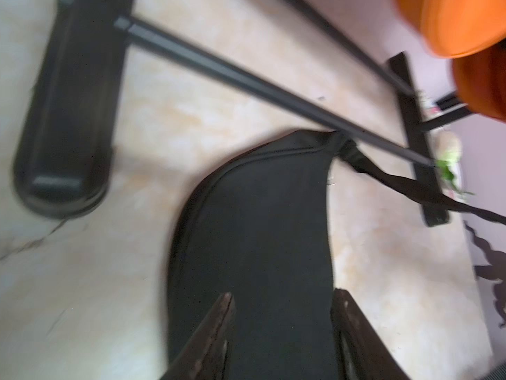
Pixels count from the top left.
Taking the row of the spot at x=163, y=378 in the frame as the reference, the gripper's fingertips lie above it.
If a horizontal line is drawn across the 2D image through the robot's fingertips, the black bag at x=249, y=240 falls above it.
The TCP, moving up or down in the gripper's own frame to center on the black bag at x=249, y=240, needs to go 1.7in down.
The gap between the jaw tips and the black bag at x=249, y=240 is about 4.0in.
